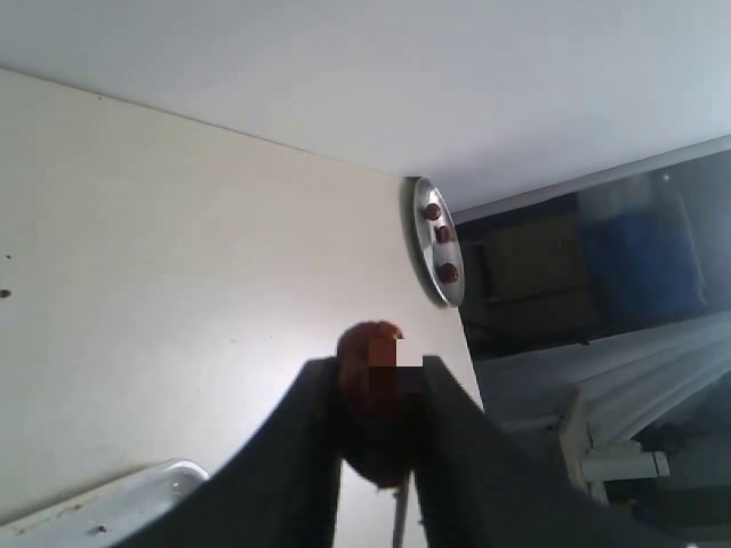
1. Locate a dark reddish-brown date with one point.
(372, 399)
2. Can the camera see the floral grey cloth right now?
nope
